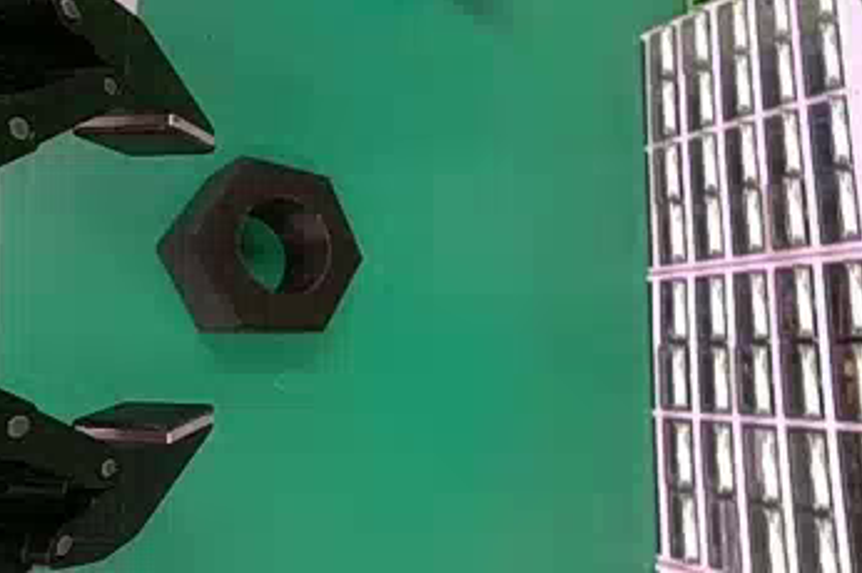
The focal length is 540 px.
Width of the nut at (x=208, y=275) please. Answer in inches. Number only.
3.9

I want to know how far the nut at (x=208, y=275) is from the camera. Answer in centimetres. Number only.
24.8

